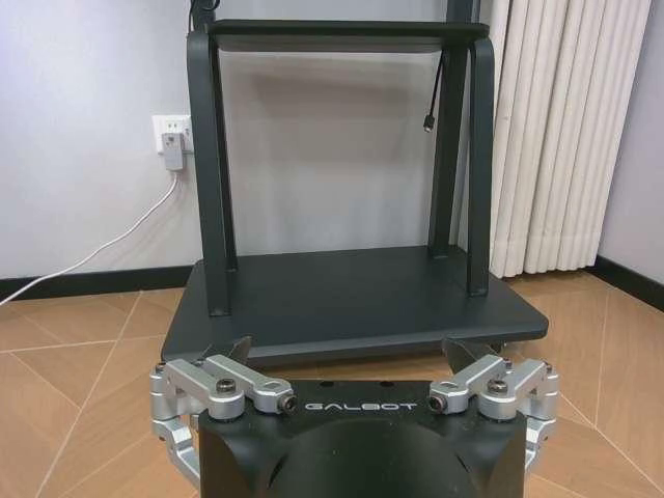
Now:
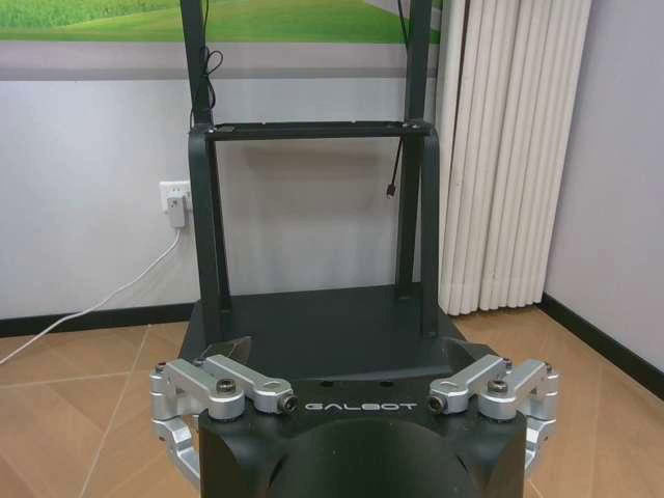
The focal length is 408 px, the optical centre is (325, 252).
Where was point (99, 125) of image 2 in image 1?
[78, 41]
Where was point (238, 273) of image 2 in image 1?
[245, 230]
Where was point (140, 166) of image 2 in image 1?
[129, 95]
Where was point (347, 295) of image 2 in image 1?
[372, 254]
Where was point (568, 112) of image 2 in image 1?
[640, 30]
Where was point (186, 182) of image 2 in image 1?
[184, 115]
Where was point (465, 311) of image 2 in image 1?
[509, 274]
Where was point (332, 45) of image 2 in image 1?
out of view
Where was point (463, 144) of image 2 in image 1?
[514, 68]
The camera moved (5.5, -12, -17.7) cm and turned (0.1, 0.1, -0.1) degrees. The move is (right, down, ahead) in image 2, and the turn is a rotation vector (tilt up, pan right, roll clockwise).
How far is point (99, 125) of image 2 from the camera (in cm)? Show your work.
In image 1: (78, 41)
Lens distortion: small
Without the rotation = (78, 41) rotated by (-0.1, -0.1, 0.1) degrees = (78, 41)
Parallax in y = 41 − 125 = -84 px
Pixels from centre = 41 − 252 = -211 px
Depth = (focal length × move down − pixels from centre × move ahead) ÷ parallax = (408 × (-12) − (-211) × (-17.7)) ÷ (-84) = (-4896 − 3734.7) ÷ (-84) = -8630.7 ÷ (-84) = 102.7 cm
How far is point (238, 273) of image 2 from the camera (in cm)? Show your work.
In image 1: (245, 230)
Lens distortion: small
Without the rotation = (245, 230) rotated by (-0.1, -0.1, 0.1) degrees = (244, 231)
Parallax in y = 231 − 273 = -42 px
Pixels from centre = 231 − 252 = -21 px
Depth = (focal length × move down − pixels from centre × move ahead) ÷ parallax = (408 × (-12) − (-21) × (-17.7)) ÷ (-42) = (-4896 − 371.7) ÷ (-42) = -5267.7 ÷ (-42) = 125.4 cm
